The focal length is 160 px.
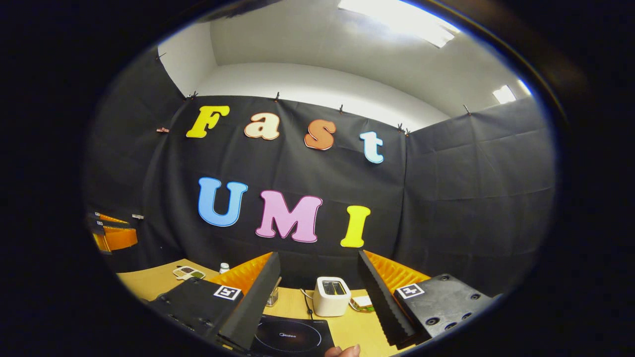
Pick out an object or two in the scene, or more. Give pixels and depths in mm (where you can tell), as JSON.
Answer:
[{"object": "white-capped bottle", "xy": [224, 268]}, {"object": "white toaster", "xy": [331, 295], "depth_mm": 456}, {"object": "black induction cooktop", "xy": [292, 338]}]

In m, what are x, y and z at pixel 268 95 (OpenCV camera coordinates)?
(-0.487, -0.955, 1.282)

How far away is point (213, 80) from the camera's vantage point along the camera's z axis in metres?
1.147

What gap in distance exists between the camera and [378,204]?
3.413 ft

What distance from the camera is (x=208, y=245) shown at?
2.516ft

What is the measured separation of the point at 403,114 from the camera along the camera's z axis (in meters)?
1.791

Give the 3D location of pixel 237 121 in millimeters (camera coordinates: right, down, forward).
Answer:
(-599, -515, 1002)

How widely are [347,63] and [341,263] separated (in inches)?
106.66

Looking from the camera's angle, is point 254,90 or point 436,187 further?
point 254,90

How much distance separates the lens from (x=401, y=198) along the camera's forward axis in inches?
42.44

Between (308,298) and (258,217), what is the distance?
60.9 centimetres

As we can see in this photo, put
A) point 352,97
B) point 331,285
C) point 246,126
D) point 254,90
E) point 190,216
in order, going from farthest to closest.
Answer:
1. point 352,97
2. point 254,90
3. point 246,126
4. point 190,216
5. point 331,285

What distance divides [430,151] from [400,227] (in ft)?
2.210

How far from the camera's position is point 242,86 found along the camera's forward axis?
123.2cm

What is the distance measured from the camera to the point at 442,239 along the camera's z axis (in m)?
0.677

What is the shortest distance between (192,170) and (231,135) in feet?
1.297

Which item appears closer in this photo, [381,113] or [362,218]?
[362,218]

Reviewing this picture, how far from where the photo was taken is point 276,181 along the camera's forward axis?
0.983m
